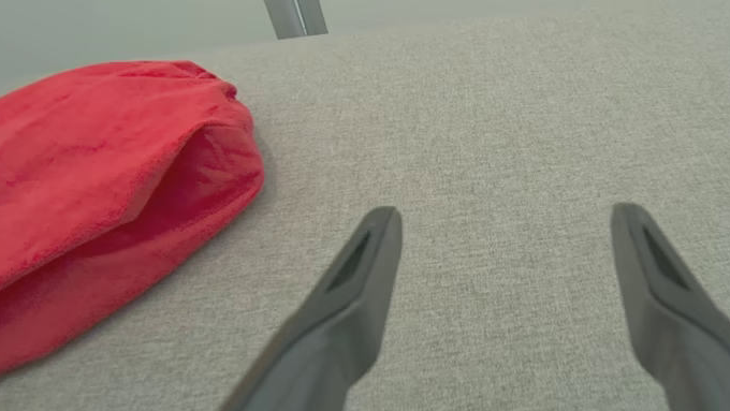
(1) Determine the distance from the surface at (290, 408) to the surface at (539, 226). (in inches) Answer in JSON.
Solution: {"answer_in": 7.1}
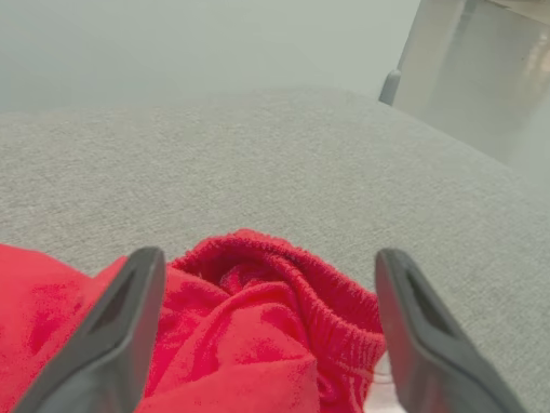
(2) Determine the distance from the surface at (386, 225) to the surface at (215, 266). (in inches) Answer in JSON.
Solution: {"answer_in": 6.6}
